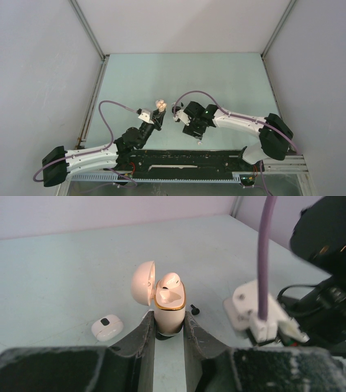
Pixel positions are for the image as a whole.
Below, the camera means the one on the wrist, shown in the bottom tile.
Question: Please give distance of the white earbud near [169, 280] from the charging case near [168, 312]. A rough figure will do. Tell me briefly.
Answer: That's roughly 3 cm.

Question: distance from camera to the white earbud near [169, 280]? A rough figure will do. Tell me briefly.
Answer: Looks like 13 cm.

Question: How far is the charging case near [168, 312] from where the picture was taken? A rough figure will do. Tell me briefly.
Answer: The charging case near [168, 312] sits about 11 cm away.

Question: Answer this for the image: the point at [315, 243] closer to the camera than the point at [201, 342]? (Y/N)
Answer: N.

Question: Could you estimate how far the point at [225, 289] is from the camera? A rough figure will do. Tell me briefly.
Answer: Close to 46 cm.

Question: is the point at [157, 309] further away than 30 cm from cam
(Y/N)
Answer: N.

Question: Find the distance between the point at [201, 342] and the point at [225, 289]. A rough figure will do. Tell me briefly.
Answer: The distance is about 40 cm.

